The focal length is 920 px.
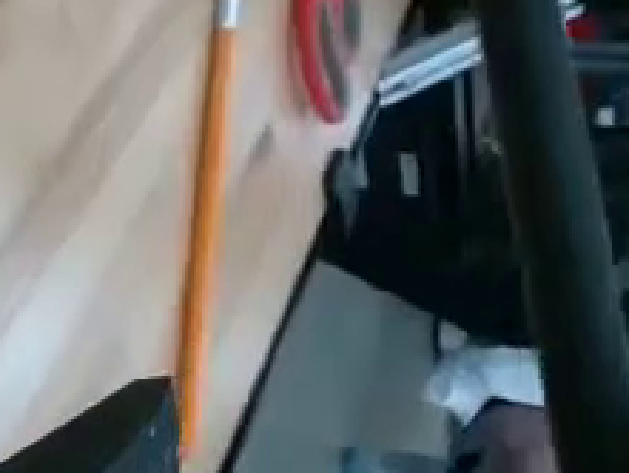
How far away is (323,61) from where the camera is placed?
0.418m

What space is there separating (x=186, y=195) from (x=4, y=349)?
104 millimetres

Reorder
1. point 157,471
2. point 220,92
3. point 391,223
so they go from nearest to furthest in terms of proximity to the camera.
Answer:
1. point 157,471
2. point 220,92
3. point 391,223

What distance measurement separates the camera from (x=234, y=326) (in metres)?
0.383

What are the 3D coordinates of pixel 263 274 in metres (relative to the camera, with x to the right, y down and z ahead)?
(-0.022, 0.017, 0.404)

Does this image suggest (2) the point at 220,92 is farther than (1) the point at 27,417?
Yes

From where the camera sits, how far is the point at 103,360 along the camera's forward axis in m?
0.286

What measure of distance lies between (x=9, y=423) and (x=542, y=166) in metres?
0.182

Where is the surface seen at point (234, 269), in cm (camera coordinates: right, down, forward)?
(-3.2, 1.3, 37.5)

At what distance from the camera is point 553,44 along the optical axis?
10.9cm

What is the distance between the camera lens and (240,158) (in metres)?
0.365

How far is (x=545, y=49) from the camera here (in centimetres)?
10.9

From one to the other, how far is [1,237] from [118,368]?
0.077 m

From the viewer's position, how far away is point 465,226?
0.764 meters

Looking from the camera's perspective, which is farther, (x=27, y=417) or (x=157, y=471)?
(x=27, y=417)

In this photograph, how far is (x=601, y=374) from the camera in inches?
4.01

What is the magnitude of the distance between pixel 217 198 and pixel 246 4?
0.249 ft

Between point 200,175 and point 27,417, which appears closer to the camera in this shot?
point 27,417

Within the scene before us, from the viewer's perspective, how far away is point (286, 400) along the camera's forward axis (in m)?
0.454

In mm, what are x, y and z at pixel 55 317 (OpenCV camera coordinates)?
(-72, 23, 258)

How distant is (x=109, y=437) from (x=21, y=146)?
0.163m

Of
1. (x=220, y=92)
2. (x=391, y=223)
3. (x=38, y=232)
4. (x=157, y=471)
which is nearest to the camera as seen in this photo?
(x=157, y=471)
